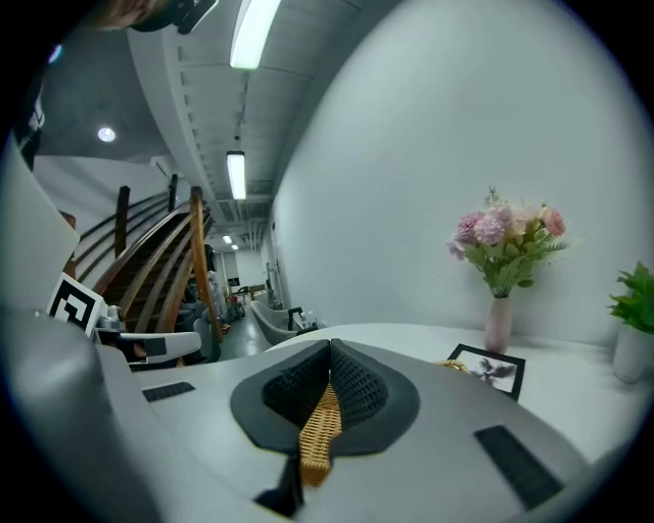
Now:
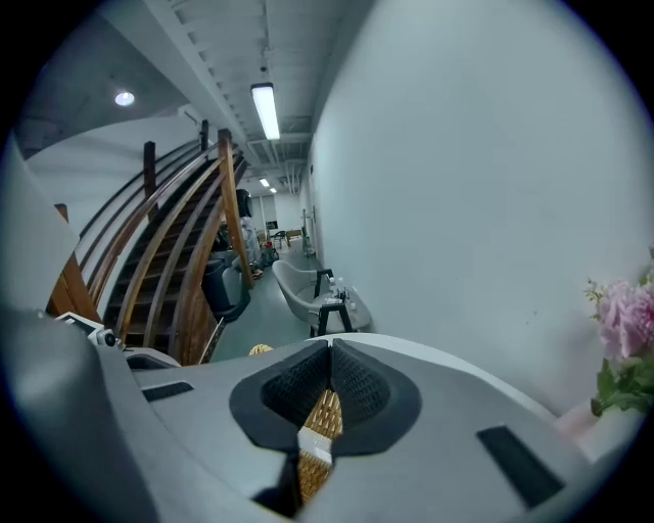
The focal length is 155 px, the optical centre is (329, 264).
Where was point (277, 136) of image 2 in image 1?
[243, 196]
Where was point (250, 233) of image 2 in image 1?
[217, 287]
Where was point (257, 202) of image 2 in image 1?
[219, 259]
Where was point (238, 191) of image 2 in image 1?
[205, 246]
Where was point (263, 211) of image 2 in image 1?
[224, 269]
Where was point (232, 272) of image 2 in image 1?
[202, 322]
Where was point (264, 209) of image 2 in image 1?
[225, 267]
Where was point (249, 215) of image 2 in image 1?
[214, 269]
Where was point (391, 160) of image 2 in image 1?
[336, 215]
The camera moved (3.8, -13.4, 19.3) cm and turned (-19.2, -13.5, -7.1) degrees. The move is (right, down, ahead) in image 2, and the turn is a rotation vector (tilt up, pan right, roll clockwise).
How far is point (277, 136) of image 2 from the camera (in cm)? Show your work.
Match in image 1: (243, 196)
Lens distortion: too large to triangulate
Depth ≈ 196.6 cm
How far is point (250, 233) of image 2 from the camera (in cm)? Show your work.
Match in image 1: (217, 287)
Lens distortion: too large to triangulate
Depth ≈ 275.7 cm
